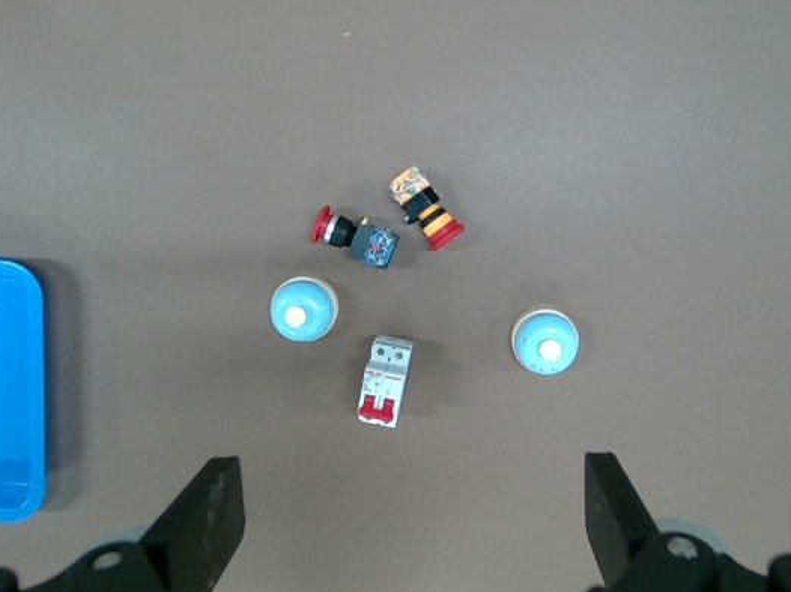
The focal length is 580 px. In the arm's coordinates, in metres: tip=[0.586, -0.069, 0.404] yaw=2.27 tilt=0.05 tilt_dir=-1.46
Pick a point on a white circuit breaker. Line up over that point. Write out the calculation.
White circuit breaker: pixel (385, 371)
Spot straight below the gripper: (454, 277)
Offset right in the picture ≈ -0.061 m
Offset up in the picture ≈ -0.078 m
Picture right, in the arm's axes = (cos(yaw), sin(yaw)) = (cos(2.27), sin(2.27)) = (-0.644, 0.765)
Picture up, in the arm's axes = (-sin(yaw), cos(yaw)) = (-0.765, -0.644)
Move = offset right · picture right + offset up · picture up = -0.061 · (-0.644, 0.765) + (-0.078) · (-0.765, -0.644) = (0.099, 0.004) m
New position = tip + move = (0.586, -0.069) + (0.099, 0.004) = (0.685, -0.065) m
Length of the move = √(0.099² + 0.004²) = 0.099 m
Lined up to begin with (within 0.02 m)? 0.099 ≥ 0.02, so no
